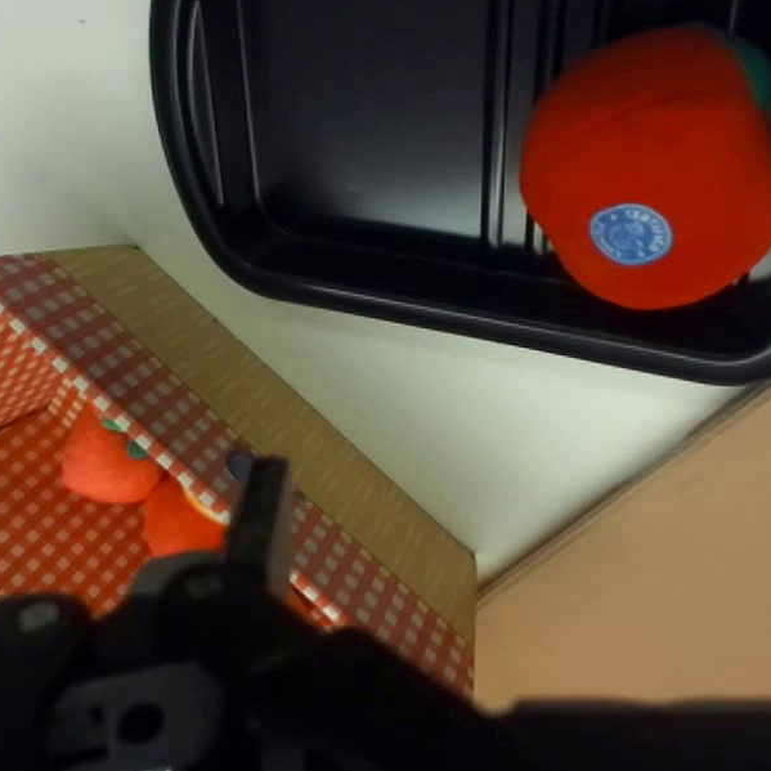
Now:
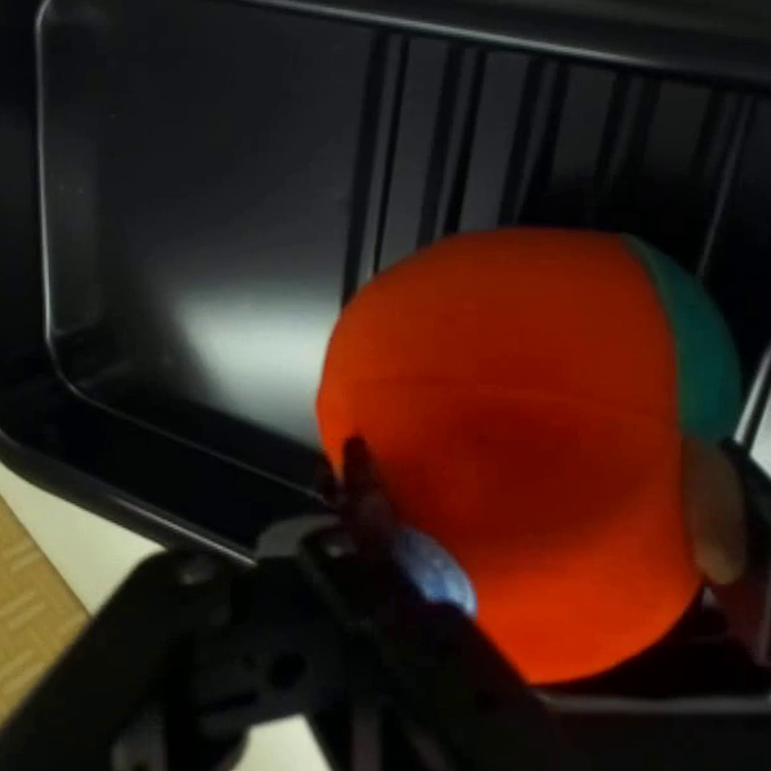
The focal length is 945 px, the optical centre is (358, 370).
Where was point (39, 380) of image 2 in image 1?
[258, 227]
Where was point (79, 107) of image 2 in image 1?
[271, 22]
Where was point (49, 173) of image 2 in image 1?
[250, 73]
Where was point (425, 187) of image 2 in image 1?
[536, 35]
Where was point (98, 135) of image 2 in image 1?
[288, 40]
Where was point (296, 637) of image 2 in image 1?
on the gripper
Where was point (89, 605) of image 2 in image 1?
[303, 391]
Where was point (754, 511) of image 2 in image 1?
on the gripper
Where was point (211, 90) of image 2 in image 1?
out of view
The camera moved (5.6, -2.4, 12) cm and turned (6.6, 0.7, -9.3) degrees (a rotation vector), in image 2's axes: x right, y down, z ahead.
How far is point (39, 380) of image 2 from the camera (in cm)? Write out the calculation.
Match in image 1: (258, 227)
Lens distortion: small
Without the rotation = (258, 227) rotated by (-6.6, -0.7, 9.3) degrees = (263, 321)
Shift in x = 263 - 39 = 224 px
Pixels from centre = 263 - 358 = -95 px
Depth = (focal length * move right - pixels from centre * move ahead) / shift = (945 * 5.6 - (-95) * 12) / 224 = (5292 - (-1140)) / 224 = 6432 / 224 = 28.7 cm
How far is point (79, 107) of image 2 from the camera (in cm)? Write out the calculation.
Match in image 1: (271, 22)
Lens distortion: small
Without the rotation = (271, 22) rotated by (-6.6, -0.7, 9.3) degrees = (309, 130)
Shift in x = 309 - 79 = 230 px
Pixels from centre = 309 - 358 = -49 px
Depth = (focal length * move right - pixels from centre * move ahead) / shift = (945 * 5.6 - (-49) * 12) / 230 = (5292 - (-588)) / 230 = 5880 / 230 = 25.6 cm
